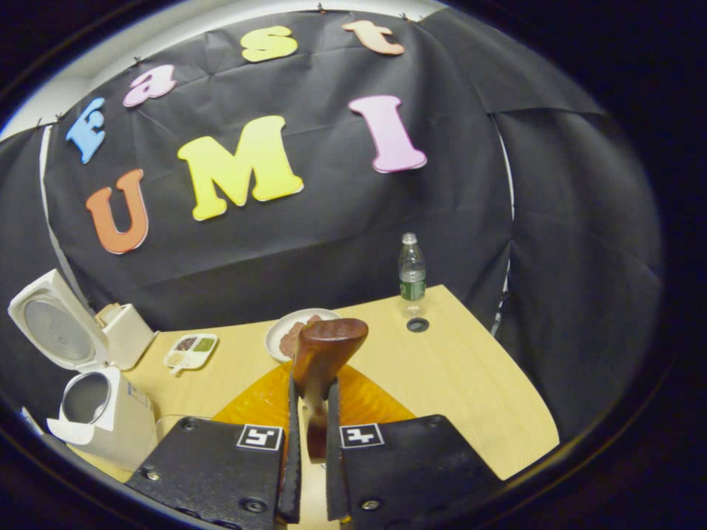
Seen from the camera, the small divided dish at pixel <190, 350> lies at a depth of 51.2 cm.
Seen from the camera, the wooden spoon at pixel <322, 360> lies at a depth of 9.1 cm.
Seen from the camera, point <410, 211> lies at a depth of 71.8 cm.
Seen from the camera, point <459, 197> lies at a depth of 73.1 cm.
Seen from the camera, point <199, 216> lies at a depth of 61.0 cm.
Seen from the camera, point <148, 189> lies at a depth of 52.5 cm.
